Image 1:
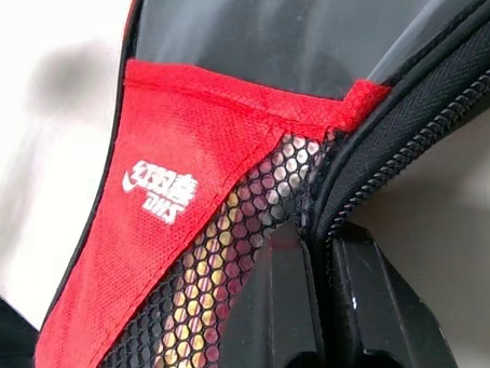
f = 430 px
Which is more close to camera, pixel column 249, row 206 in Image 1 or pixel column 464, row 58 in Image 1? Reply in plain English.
Pixel column 464, row 58 in Image 1 is closest.

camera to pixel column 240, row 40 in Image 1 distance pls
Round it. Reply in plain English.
Approximately 13 centimetres.

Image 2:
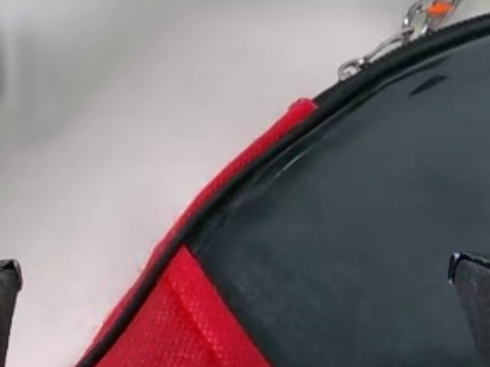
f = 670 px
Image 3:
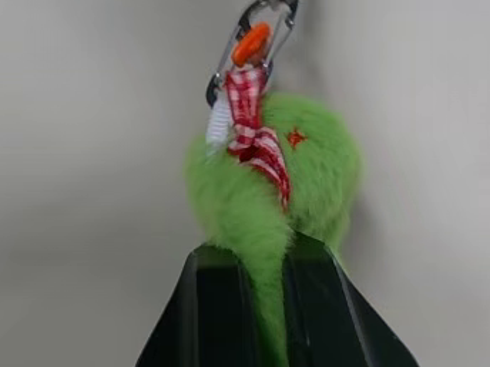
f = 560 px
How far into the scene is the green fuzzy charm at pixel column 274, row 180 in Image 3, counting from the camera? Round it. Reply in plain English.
The green fuzzy charm at pixel column 274, row 180 in Image 3 sits about 9 centimetres away.

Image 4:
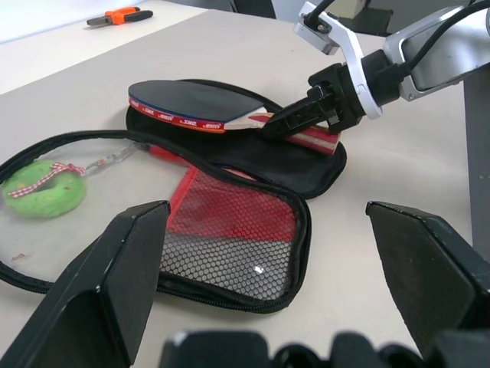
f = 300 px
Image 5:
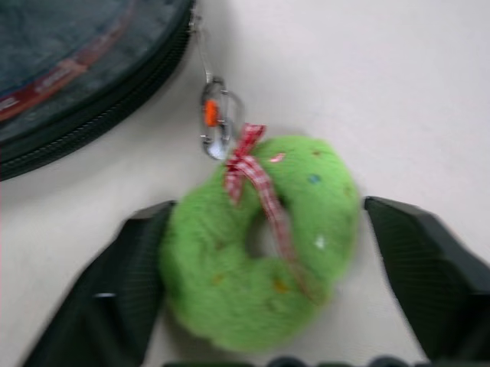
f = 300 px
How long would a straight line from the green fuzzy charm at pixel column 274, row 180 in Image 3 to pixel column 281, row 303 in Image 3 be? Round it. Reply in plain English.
Best guess: 2 centimetres.

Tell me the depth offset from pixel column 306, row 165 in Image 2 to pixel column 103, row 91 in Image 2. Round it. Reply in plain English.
5 centimetres behind.

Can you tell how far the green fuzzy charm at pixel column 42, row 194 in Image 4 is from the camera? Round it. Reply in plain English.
Approximately 27 centimetres.

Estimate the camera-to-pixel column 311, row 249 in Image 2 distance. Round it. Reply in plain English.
Its depth is about 17 centimetres.

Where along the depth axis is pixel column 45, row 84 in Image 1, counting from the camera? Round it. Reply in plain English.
Around 28 centimetres.

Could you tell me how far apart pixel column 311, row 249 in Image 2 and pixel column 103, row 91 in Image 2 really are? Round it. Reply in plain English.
I'd say 10 centimetres.

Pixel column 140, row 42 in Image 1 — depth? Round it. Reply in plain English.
I'd estimate 17 centimetres.

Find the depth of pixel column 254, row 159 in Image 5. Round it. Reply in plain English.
10 centimetres or so.

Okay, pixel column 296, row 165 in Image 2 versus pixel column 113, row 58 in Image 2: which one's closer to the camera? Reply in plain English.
Pixel column 296, row 165 in Image 2 is closest.

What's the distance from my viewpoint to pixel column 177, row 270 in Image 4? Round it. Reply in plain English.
Roughly 22 centimetres.

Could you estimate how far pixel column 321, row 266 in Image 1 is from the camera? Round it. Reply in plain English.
That's 8 centimetres.

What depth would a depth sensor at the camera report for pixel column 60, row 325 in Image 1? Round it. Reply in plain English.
Its depth is about 15 centimetres.

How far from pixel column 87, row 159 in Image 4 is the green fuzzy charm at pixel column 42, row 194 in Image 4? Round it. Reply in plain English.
6 centimetres or so.

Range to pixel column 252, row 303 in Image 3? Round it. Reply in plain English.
I'd estimate 7 centimetres.

